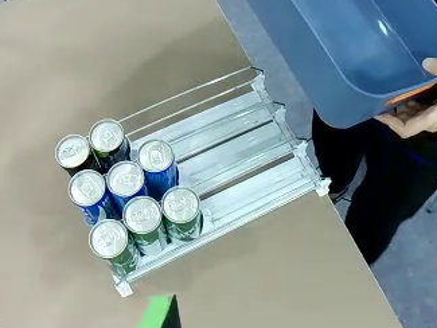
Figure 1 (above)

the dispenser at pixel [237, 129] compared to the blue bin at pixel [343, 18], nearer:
The blue bin.
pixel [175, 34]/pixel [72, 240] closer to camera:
Pixel [72, 240].
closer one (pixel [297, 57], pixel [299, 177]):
Pixel [297, 57].
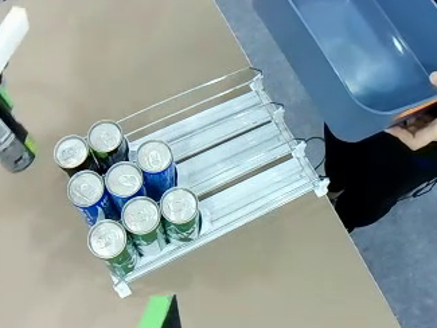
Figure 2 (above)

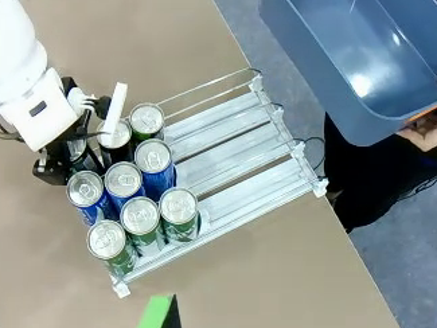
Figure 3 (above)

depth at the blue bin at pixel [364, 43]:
66.7 centimetres.
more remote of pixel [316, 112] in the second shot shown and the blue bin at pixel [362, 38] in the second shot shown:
Pixel [316, 112] in the second shot shown.
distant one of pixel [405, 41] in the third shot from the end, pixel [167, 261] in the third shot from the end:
Pixel [167, 261] in the third shot from the end.
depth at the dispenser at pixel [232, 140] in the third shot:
83.1 centimetres.
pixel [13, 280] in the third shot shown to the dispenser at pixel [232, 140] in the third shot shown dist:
43.8 centimetres.
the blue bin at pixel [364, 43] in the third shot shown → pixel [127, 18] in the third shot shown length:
49.7 centimetres.
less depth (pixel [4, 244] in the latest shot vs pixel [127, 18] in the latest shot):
Pixel [4, 244] in the latest shot.
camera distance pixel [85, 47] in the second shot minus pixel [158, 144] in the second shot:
23.0 centimetres.
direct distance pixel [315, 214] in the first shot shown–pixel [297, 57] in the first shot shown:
30.1 centimetres.
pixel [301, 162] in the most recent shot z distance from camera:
81.6 centimetres.
